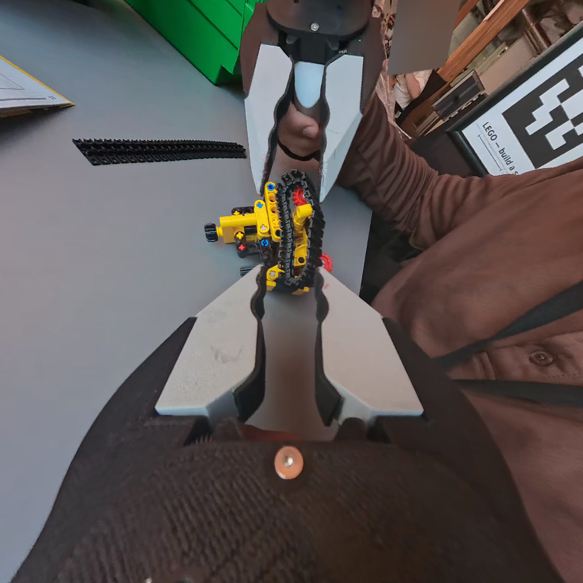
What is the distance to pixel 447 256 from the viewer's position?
1.024ft

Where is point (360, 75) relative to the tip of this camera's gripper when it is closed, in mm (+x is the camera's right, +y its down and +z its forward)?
(47, -133, 15)

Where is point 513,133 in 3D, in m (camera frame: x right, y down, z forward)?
(0.495, -0.353, 0.545)

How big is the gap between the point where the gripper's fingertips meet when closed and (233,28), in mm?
295

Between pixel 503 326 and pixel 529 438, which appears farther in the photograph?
pixel 503 326

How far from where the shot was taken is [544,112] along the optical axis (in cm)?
51.0

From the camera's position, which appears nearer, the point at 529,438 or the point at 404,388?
the point at 404,388

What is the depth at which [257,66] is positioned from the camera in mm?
166

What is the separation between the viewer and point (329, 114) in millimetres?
165

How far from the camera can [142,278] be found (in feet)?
0.489

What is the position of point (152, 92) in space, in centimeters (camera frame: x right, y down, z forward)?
(-13.4, -19.2, 23.6)

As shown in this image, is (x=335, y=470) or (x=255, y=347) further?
(x=255, y=347)

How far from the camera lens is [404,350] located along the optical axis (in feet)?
0.263

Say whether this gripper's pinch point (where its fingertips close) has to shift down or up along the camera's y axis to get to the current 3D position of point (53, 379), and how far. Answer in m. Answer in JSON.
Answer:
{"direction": "down", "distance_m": 0.053}

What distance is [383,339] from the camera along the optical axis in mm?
84

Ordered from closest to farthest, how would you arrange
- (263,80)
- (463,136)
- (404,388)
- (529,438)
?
(404,388)
(263,80)
(529,438)
(463,136)

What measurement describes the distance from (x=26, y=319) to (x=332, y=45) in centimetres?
24.2

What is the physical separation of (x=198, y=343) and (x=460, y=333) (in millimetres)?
276

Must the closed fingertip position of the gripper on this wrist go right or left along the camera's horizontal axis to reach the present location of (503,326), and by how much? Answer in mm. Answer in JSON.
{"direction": "right", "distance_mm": 205}

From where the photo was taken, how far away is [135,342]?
13.1 centimetres

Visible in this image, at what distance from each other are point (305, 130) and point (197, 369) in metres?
0.224

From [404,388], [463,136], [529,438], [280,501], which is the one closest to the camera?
[280,501]

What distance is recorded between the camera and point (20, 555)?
0.271ft

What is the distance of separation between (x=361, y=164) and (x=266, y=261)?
251 mm

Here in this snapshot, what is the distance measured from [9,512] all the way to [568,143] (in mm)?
898

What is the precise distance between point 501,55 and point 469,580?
661.8 centimetres

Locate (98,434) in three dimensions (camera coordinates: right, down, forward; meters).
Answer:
(-0.046, 0.034, 0.058)
